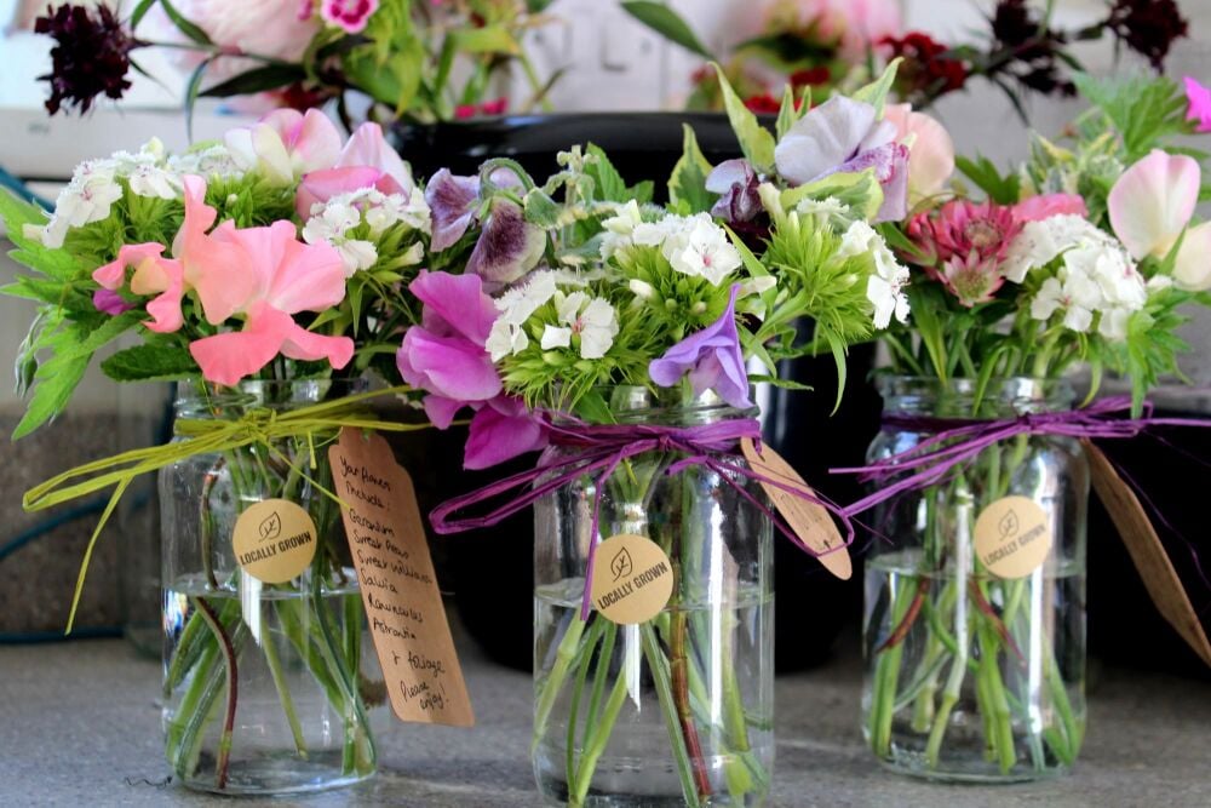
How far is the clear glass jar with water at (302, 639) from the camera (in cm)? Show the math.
Edge pixels: (268, 379), (274, 795)
Real size: about 13.0 cm
Apparent size = sqrt((274 - 268)^2 + (795 - 379)^2) = 416 px
Focal length: about 4530 px
Depth = focal length * real size / apparent size = 4530 * 13.0 / 416 = 141.6 cm
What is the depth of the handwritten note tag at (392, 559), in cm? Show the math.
Edge pixels: (356, 428), (436, 724)
Real size: about 9.5 cm
Apparent size = sqrt((436 - 356)^2 + (724 - 428)^2) = 307 px
Depth = focal length * real size / apparent size = 4530 * 9.5 / 307 = 140.2 cm
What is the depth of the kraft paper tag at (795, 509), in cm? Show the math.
Edge pixels: (747, 438), (851, 577)
Real size: about 5.3 cm
Apparent size = sqrt((851 - 747)^2 + (577 - 438)^2) = 174 px
Depth = focal length * real size / apparent size = 4530 * 5.3 / 174 = 138.0 cm
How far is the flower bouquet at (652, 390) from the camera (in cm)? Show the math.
Edge pixels: (722, 74), (722, 807)
Real size: about 22.3 cm
Apparent size = 807 - 74 = 733 px
Depth = focal length * real size / apparent size = 4530 * 22.3 / 733 = 137.8 cm
